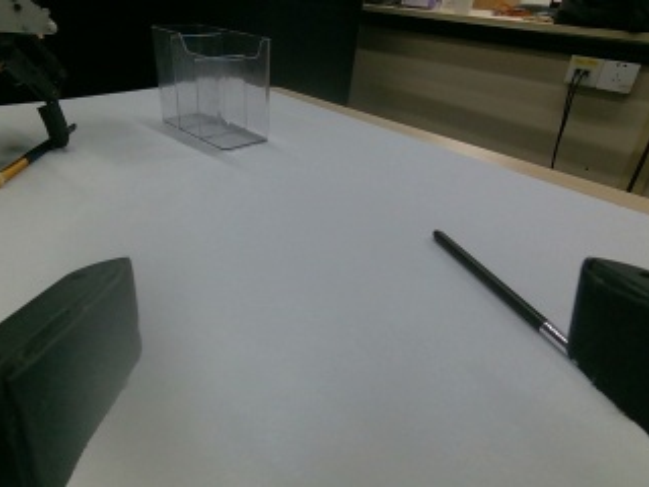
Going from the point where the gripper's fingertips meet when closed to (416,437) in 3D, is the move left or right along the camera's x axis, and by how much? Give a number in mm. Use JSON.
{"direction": "right", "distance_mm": 30}

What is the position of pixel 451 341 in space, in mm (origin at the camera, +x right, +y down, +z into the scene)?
(62, 48, 218)

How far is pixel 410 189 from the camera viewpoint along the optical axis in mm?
378

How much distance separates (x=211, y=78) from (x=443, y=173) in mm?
230

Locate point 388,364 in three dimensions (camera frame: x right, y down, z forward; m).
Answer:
(0.029, 0.055, 0.203)

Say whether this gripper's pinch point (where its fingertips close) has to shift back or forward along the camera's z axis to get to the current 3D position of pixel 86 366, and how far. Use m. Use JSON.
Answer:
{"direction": "back", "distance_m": 0.044}

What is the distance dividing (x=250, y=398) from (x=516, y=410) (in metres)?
0.11

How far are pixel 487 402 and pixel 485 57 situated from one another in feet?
4.91

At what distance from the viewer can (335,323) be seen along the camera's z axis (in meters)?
0.23

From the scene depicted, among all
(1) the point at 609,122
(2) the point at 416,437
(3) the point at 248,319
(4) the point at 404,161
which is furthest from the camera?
(1) the point at 609,122

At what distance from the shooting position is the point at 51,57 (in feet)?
1.26

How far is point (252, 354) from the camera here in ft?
0.66

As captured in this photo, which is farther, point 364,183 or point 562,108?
point 562,108

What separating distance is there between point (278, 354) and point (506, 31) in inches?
49.38

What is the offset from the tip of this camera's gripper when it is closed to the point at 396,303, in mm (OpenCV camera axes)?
(34, 26, 129)

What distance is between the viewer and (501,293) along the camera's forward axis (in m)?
0.25

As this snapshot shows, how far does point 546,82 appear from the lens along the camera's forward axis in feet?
4.46

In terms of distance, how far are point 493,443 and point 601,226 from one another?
0.789 feet

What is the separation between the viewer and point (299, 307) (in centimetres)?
23.4

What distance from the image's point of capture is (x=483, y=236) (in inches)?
12.42

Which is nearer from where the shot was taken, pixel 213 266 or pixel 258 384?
pixel 258 384

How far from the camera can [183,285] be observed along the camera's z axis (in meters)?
0.24

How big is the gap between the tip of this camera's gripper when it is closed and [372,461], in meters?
0.09

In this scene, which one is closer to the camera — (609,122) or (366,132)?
(366,132)

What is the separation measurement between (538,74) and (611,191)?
3.564 feet

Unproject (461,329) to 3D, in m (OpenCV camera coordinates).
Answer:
(0.070, 0.044, 0.227)

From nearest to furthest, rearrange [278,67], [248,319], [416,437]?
1. [416,437]
2. [248,319]
3. [278,67]
